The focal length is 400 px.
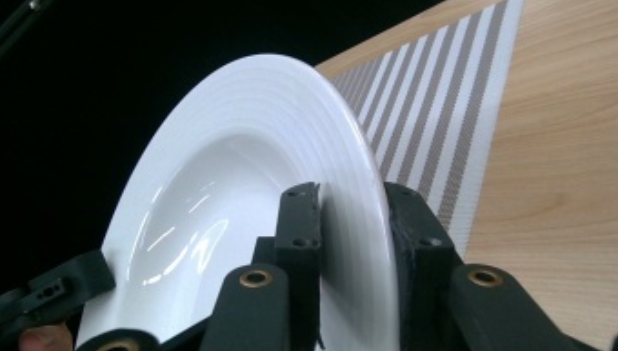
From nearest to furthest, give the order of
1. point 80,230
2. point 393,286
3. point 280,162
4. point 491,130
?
point 393,286
point 280,162
point 491,130
point 80,230

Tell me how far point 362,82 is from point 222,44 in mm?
641

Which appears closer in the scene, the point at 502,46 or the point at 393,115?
the point at 502,46

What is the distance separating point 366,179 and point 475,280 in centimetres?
3.0

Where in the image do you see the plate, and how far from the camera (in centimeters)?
(222, 200), 18.8 centimeters

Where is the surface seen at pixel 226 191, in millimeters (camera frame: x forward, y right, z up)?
(185, -39, -8)

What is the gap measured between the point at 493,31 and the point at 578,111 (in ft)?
0.41

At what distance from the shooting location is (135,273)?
0.21m

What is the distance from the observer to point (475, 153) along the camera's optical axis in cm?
25.8

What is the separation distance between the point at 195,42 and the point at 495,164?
2.797 feet

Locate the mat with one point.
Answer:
(449, 91)

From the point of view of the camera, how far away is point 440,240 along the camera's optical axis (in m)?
0.07

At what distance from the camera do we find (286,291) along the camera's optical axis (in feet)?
0.21

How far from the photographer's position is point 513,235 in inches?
8.11

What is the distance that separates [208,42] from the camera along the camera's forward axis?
94.7cm

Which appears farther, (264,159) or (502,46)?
(502,46)

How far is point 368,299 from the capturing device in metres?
0.08

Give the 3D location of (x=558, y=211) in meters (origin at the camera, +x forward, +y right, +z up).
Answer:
(0.196, 0.126, -0.018)

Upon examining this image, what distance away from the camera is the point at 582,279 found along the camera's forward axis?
17.0cm
